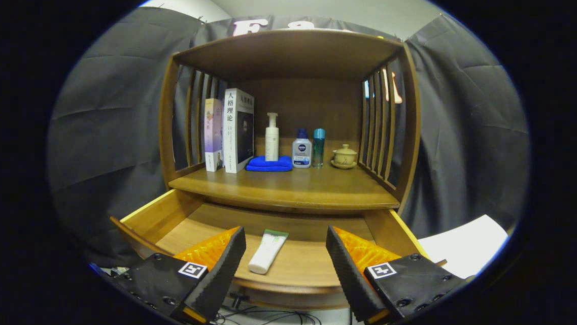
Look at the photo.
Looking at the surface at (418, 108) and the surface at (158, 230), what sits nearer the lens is the surface at (418, 108).
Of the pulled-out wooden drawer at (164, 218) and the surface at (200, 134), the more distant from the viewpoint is the surface at (200, 134).
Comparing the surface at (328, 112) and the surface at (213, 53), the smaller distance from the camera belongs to the surface at (213, 53).
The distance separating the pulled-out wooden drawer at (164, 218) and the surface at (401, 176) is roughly 53 centimetres.
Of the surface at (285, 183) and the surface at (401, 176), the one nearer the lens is the surface at (401, 176).
